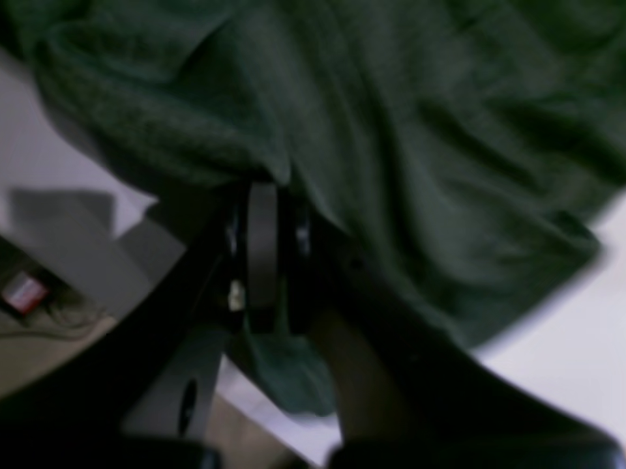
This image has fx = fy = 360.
Work out how far the spot at pixel [403, 396] is from the camera's viewpoint. I need it in m. Just the number.
=> 0.051
Find out if the spot at pixel [230, 226] is farther than 0.06 m from the camera
Return a boolean.
=> true
Who is nearer to the camera, the spot at pixel [497, 393] or the spot at pixel [208, 271]?
=> spot at pixel [497, 393]
Tell me the distance between the spot at pixel [265, 295] and the spot at pixel [208, 271]. I need it in m. Just the number.
=> 0.023
Say the depth of the spot at pixel [265, 295]. I need it in m. Just the number.
=> 0.092
how far is it the spot at pixel [403, 396] to the spot at pixel [339, 242]
I need it in m. Just the number.
=> 0.040
Work out how far the spot at pixel [339, 242] is from the camera's viewpoint. I need it in m. Just the number.
=> 0.085
What's the spatial distance between the spot at pixel [497, 393] and the spot at pixel [230, 226], in m? Just the number.
=> 0.063
